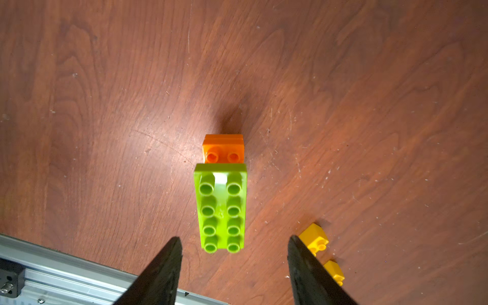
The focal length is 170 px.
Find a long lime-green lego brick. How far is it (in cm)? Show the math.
Position in the image: (221, 179)
Edges: (197, 208), (245, 208)
Size in pixels = 245 - 197 = 48 px
Physical size ≈ 3.0 cm
Depth = focal length · physical size / size in pixels = 170 · 3.0 / 48 = 10.6 cm
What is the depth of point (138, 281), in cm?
6.7
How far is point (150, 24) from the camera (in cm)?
13.3
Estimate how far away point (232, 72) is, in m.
0.146
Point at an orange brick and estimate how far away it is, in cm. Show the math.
Position in the image: (222, 147)
Edges: (202, 148), (243, 148)
Size in pixels = 243 - 202 = 41 px
Physical size ≈ 3.1 cm
Depth = focal length · physical size / size in pixels = 170 · 3.1 / 41 = 12.9 cm
